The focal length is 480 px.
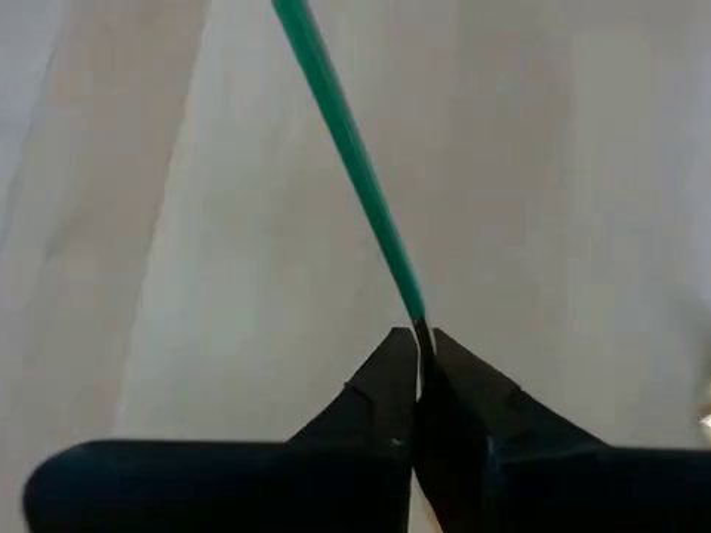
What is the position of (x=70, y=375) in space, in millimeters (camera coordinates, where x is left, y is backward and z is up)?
(88, -148, -34)

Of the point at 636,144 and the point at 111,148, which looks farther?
the point at 636,144

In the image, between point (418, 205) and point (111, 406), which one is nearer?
point (111, 406)

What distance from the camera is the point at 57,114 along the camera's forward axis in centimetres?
16.5

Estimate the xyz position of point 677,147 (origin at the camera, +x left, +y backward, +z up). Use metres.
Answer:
(-0.126, -0.186, 0.047)

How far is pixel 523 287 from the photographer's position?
16.8 cm

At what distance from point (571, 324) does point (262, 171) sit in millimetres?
120

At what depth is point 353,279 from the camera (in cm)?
16.3

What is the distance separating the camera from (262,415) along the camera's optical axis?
0.494 feet

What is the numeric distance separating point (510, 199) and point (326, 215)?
67 mm

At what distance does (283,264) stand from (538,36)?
0.448 feet

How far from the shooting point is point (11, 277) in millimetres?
152

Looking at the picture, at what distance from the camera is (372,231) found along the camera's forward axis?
167mm

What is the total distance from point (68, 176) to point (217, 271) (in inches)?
2.35

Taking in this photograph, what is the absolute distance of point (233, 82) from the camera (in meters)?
0.174

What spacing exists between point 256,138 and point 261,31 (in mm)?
43

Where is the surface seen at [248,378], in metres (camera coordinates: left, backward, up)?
(0.034, -0.152, -0.036)

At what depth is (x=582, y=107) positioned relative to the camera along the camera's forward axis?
18.6cm

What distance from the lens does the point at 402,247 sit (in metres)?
0.166

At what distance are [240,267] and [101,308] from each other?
4.6 cm

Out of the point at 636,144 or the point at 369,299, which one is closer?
the point at 369,299
